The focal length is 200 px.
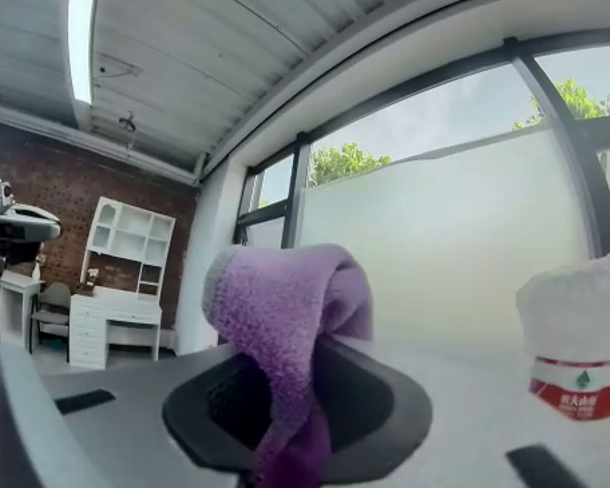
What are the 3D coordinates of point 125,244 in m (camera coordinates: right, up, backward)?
(-2.267, -0.019, -2.041)

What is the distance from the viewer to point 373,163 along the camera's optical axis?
1219 mm

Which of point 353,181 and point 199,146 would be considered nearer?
point 353,181

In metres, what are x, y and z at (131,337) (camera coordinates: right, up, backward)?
(-2.299, -1.279, -2.066)

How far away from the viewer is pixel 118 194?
212.0 cm

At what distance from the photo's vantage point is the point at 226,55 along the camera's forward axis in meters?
1.170

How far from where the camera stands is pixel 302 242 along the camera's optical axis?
5.023ft

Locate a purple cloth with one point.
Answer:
[289,326]

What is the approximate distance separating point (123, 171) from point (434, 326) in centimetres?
367.9

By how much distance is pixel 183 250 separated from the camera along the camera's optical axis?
9.071ft

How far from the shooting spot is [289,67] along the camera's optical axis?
130.2cm

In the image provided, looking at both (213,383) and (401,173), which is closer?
(213,383)

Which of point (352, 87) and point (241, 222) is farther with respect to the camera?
point (241, 222)

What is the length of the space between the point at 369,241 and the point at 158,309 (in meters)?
2.539

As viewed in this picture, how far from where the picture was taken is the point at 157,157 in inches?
98.99

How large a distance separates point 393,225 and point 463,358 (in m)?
0.722

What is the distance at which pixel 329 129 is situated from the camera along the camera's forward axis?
152.0 cm

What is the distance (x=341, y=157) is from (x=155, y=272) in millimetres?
2719
